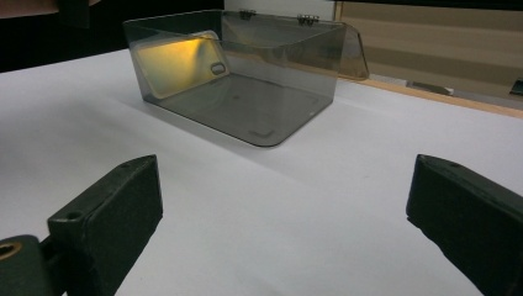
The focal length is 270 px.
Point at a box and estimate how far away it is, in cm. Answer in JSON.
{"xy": [237, 69], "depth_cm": 23.9}
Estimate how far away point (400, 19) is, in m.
1.22
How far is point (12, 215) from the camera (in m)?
0.20
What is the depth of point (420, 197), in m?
0.09
